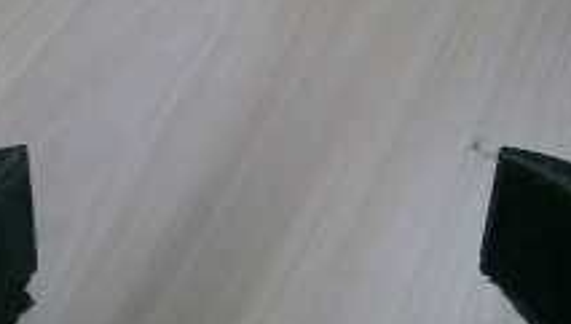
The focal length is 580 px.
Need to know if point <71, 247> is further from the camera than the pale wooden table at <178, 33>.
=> No
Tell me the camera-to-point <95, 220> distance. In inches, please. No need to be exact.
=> Approximately 9 inches
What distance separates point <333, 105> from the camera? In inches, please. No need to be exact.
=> Approximately 10 inches
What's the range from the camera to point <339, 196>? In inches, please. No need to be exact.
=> Approximately 10 inches
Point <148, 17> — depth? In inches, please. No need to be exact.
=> Approximately 10 inches
